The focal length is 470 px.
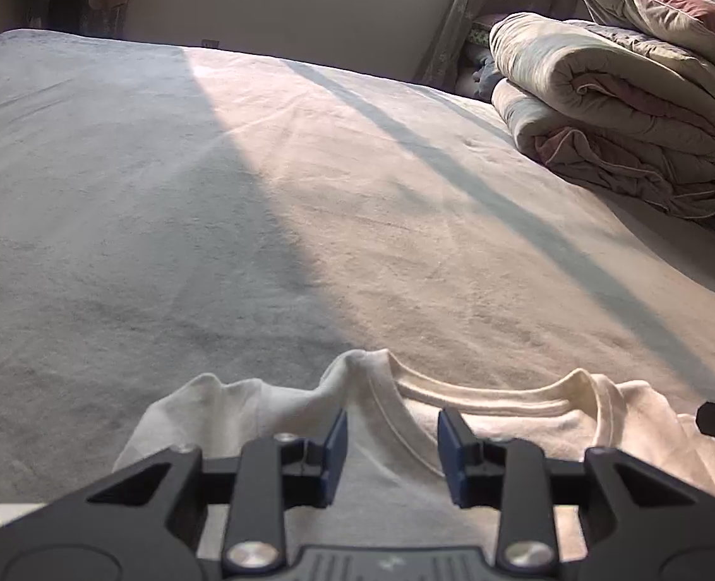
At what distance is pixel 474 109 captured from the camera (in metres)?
1.09

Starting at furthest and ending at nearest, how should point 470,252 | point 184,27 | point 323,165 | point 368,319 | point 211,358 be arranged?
point 184,27 > point 323,165 > point 470,252 > point 368,319 > point 211,358

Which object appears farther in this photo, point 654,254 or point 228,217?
point 654,254

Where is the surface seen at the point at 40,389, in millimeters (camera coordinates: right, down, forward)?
(-157, 47, 191)

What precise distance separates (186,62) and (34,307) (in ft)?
2.83

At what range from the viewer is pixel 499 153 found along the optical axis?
753 millimetres

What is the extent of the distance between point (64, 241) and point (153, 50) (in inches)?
36.97

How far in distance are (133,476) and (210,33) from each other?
232.8cm

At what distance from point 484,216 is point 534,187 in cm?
20.0

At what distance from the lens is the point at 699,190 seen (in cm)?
75.4

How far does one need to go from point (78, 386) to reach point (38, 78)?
2.526ft

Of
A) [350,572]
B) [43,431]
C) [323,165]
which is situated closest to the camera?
[350,572]

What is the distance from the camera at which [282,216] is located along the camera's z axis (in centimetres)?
38.8

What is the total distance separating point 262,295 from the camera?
29.7 cm

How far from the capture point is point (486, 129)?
0.91 metres

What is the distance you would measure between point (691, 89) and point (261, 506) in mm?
972

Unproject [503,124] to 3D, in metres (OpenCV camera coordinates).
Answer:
(0.335, -0.393, 1.023)

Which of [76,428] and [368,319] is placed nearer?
[76,428]

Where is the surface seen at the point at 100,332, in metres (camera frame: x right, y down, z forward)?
(-0.143, 0.022, 0.234)

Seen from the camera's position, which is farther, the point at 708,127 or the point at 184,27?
the point at 184,27

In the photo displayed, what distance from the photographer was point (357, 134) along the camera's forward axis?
2.112 ft

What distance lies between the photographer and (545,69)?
72.0cm

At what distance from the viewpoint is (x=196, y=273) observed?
0.984ft
